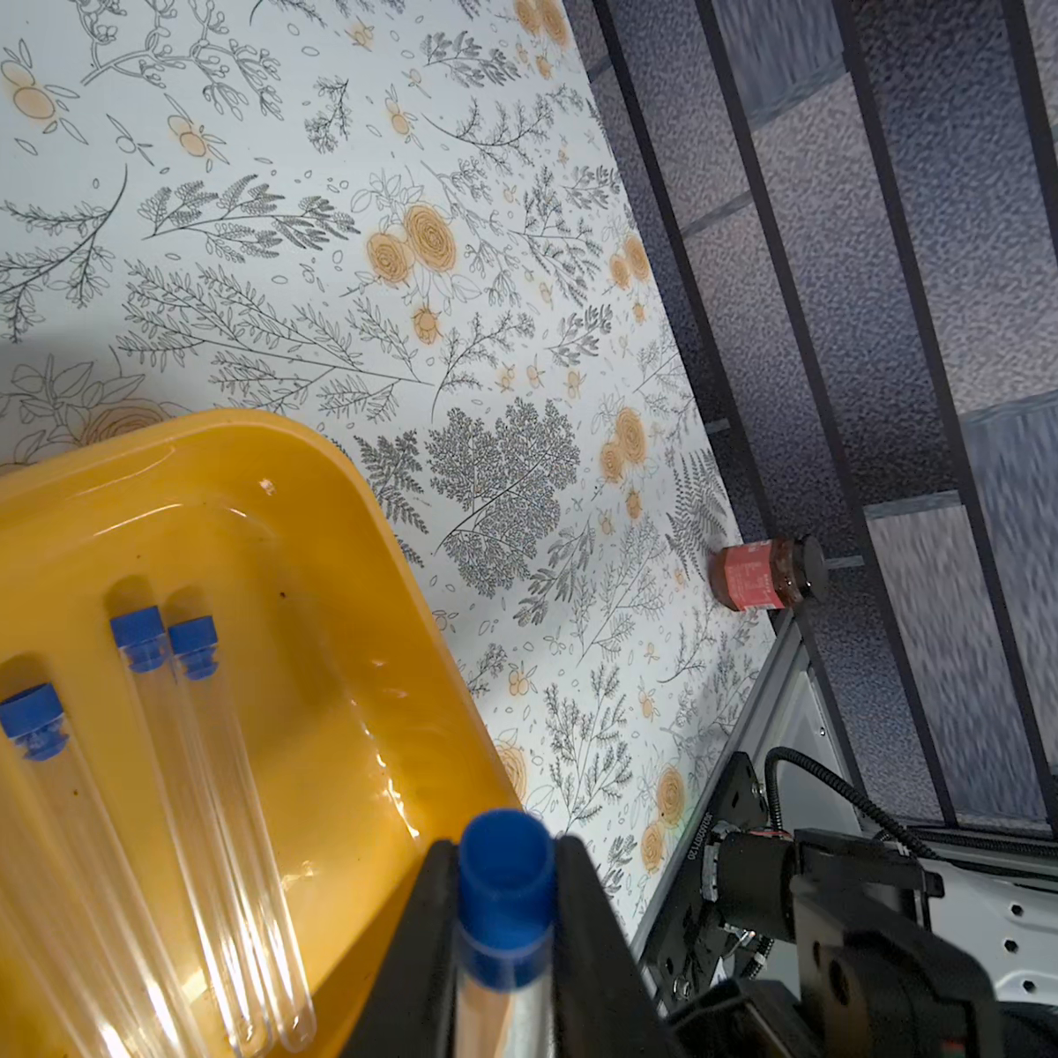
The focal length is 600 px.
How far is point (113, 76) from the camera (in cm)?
24.6
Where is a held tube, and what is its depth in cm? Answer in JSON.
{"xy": [502, 995], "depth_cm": 8.2}
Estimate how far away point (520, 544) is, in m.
0.38
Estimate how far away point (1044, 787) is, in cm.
59.6
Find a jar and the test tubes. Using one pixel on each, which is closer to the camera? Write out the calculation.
Jar: pixel (770, 574), depth ≈ 50.3 cm
Test tubes: pixel (100, 870), depth ≈ 19.8 cm
Comparison: 19.8 < 50.3
Closer to the camera: test tubes
